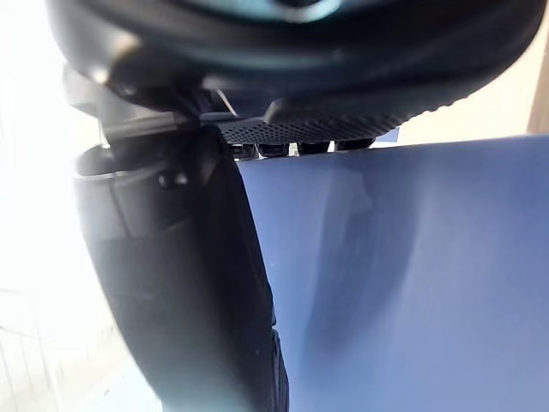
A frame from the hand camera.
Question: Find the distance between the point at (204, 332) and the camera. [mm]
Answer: Around 61 millimetres

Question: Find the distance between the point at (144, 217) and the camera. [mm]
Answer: Around 50 millimetres

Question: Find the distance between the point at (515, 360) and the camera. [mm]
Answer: Around 100 millimetres

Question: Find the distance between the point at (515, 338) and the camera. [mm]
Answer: Around 100 millimetres

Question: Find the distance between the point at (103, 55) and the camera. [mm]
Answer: Around 43 millimetres

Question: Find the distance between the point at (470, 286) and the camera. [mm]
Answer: Around 106 millimetres

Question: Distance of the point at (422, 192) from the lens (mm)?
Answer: Around 116 millimetres

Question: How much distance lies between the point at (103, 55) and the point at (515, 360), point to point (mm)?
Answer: Around 159 millimetres

